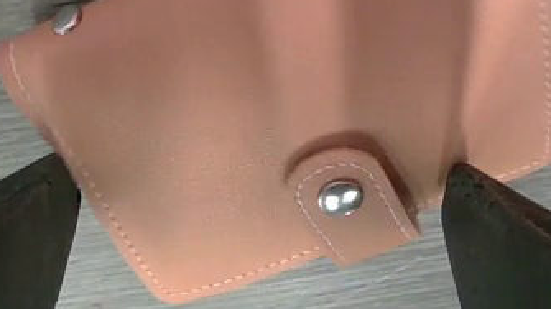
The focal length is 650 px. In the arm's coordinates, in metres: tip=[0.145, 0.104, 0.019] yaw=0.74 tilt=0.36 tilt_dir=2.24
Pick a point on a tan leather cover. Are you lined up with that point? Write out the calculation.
Tan leather cover: pixel (367, 41)
Spot straight below the gripper: (256, 177)
Offset right in the image: about 0.022 m
Offset up in the image: about 0.036 m
Image right, in the arm's axes = (cos(yaw), sin(yaw)) = (cos(0.74), sin(0.74)) = (0.738, 0.674)
Image up, in the arm's axes = (-sin(yaw), cos(yaw)) = (-0.674, 0.738)
Move = offset right * image right + offset up * image up = 0.022 * (0.738, 0.674) + 0.036 * (-0.674, 0.738) = (-0.008, 0.041) m
Goal = tip + move = (0.145, 0.104) + (-0.008, 0.041) = (0.137, 0.145) m
Length of the move = sqrt((-0.008)^2 + 0.041^2) = 0.042 m
Lined up (within 0.02 m)? 0.042 >= 0.02, so no
